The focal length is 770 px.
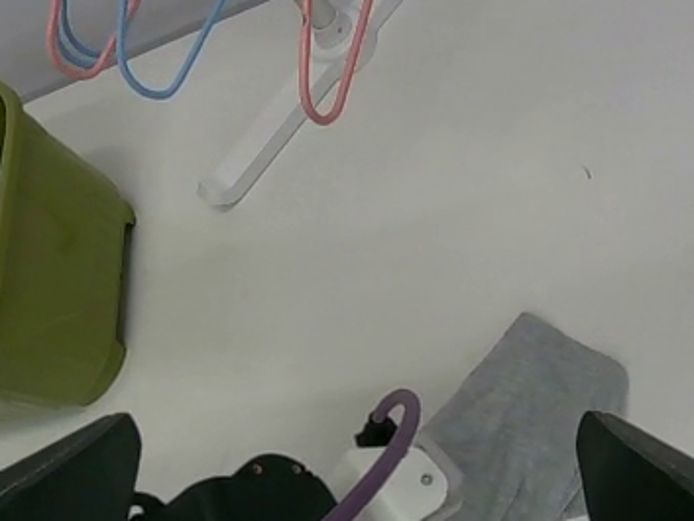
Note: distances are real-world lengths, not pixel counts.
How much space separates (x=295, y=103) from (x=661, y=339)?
0.380 m

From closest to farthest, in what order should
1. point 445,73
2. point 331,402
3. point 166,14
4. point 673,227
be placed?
point 673,227
point 331,402
point 445,73
point 166,14

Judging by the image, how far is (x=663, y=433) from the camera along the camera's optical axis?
462 mm

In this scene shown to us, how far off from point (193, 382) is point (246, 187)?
7.21 inches

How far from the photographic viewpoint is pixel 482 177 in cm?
60.1

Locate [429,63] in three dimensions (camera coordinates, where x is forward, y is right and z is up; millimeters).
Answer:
(674, 71, 166)

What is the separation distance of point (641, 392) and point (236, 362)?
1.062ft

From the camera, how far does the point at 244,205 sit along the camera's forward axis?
70.9cm

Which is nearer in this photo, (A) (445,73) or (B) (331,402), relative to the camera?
(B) (331,402)

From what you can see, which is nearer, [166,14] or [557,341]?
[557,341]

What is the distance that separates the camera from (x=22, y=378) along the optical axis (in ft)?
2.032

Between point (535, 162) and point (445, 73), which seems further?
point (445, 73)

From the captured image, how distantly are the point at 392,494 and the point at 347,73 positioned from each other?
431 millimetres

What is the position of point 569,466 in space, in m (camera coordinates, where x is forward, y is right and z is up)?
(0.463, 0.138, -0.128)

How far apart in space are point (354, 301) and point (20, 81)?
0.593 meters

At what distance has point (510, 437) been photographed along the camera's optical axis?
47.4 cm

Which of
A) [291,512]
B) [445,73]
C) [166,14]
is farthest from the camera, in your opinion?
[166,14]

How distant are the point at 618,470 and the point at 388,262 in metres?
0.485

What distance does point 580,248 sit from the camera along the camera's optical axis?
538 millimetres

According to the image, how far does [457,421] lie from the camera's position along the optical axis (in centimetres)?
49.6

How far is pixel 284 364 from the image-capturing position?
2.025ft

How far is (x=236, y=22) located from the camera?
0.820 m

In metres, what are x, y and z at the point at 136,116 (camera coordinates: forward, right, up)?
(0.838, -0.223, 0.150)
